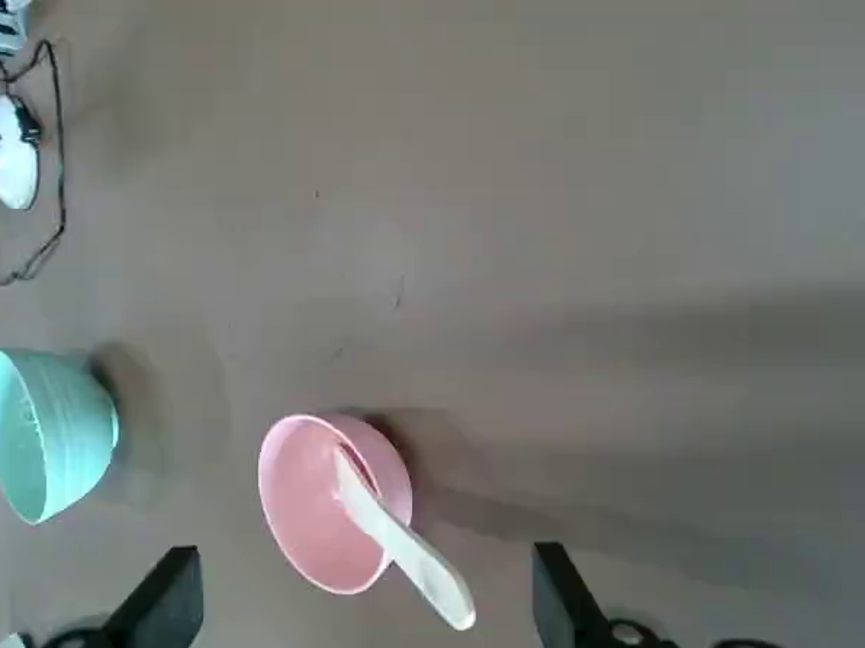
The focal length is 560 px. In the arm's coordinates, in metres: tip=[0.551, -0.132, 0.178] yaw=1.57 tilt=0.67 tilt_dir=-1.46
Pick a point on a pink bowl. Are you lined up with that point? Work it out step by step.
Pink bowl: pixel (331, 500)
Spot straight below the gripper: (599, 404)
Offset right in the picture: about -0.186 m
Offset up in the picture: about -0.102 m
Picture right, in the arm's axes = (cos(yaw), sin(yaw)) = (cos(1.57), sin(1.57)) = (0.001, 1.000)
Picture up, in the arm's axes = (-sin(yaw), cos(yaw)) = (-1.000, 0.001)
Move = offset right * picture right + offset up * picture up = -0.186 * (0.001, 1.000) + (-0.102) * (-1.000, 0.001) = (0.102, -0.186) m
Goal = tip + move = (0.551, -0.132) + (0.102, -0.186) = (0.653, -0.318) m
Length of the move = sqrt(0.102^2 + (-0.186)^2) = 0.212 m
Lined up (within 0.02 m)? 0.212 >= 0.02, so no
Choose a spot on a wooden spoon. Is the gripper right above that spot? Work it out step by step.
Wooden spoon: pixel (410, 545)
Spot straight below the gripper: (599, 404)
Offset right in the picture: about -0.059 m
Offset up in the picture: about -0.062 m
Picture right, in the arm's axes = (cos(yaw), sin(yaw)) = (cos(1.57), sin(1.57)) = (0.001, 1.000)
Picture up, in the arm's axes = (-sin(yaw), cos(yaw)) = (-1.000, 0.001)
Move = offset right * picture right + offset up * picture up = -0.059 * (0.001, 1.000) + (-0.062) * (-1.000, 0.001) = (0.062, -0.059) m
Goal = tip + move = (0.551, -0.132) + (0.062, -0.059) = (0.613, -0.191) m
Length of the move = sqrt(0.062^2 + (-0.059)^2) = 0.086 m
Lined up (within 0.02 m)? 0.086 >= 0.02, so no
